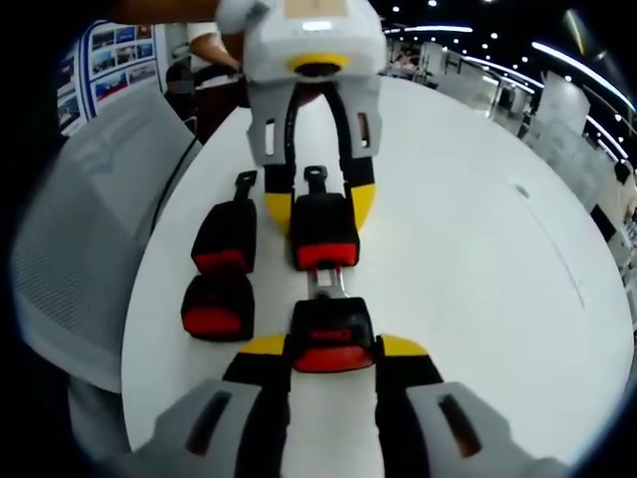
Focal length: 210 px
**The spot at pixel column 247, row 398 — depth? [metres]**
Approximately 0.051 m.

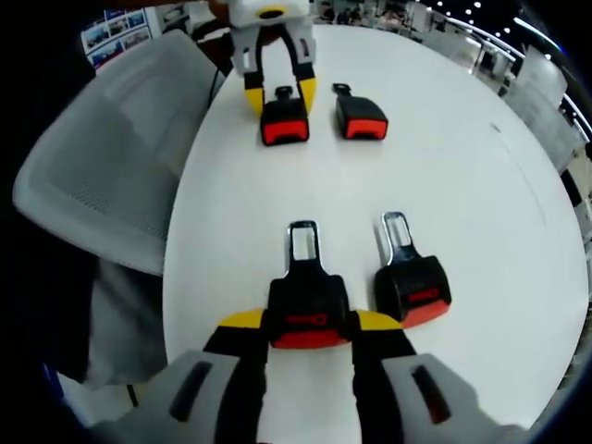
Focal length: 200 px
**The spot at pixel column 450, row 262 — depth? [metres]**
Approximately 0.132 m.

